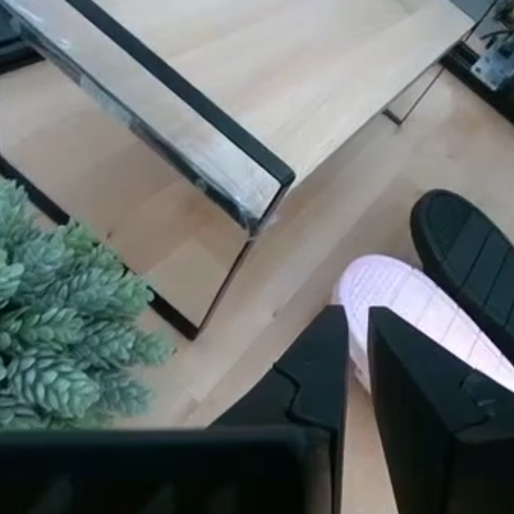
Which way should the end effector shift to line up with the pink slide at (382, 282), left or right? right
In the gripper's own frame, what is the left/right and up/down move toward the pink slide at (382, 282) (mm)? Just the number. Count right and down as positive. [40, 103]
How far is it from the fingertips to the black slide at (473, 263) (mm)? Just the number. 333
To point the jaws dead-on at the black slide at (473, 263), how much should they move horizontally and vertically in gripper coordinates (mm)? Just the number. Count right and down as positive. [122, 101]
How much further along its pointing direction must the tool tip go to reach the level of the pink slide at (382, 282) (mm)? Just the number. 258
